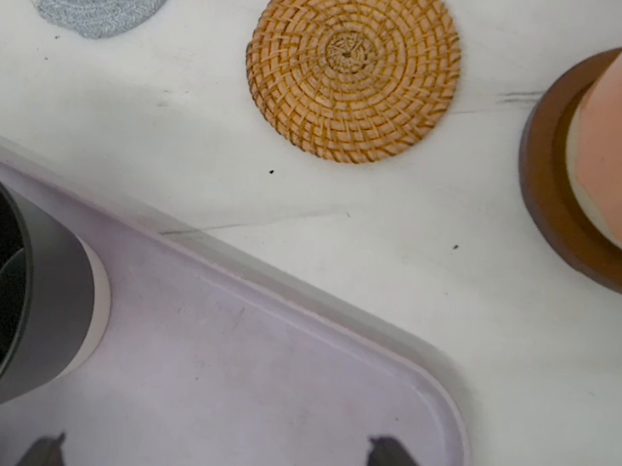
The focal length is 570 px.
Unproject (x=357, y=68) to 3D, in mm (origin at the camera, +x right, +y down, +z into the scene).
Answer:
(22, -81, 296)

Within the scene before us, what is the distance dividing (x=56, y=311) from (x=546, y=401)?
0.682 ft

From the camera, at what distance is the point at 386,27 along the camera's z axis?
29.9 cm

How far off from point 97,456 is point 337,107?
0.197m

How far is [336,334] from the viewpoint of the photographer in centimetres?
27.1

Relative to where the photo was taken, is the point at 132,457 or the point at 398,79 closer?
the point at 132,457

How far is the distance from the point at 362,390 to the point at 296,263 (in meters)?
0.060

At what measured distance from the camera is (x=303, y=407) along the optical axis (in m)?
0.273

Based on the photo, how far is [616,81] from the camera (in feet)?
0.739

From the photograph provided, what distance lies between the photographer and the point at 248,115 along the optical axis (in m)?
0.298

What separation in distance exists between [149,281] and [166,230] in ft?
0.084

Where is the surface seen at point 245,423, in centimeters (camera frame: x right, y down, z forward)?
(-3.2, 8.0, 27.2)

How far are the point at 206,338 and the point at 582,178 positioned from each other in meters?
0.175

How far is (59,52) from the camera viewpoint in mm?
308

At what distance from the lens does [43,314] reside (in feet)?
0.621

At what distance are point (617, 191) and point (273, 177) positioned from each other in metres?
0.145

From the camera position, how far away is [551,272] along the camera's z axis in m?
0.284

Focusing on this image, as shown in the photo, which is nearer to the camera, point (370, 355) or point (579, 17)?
point (370, 355)

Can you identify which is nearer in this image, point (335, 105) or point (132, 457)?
point (132, 457)

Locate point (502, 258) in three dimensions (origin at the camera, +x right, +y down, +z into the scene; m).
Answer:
(0.084, 0.009, 0.285)

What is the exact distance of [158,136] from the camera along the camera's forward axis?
0.298m
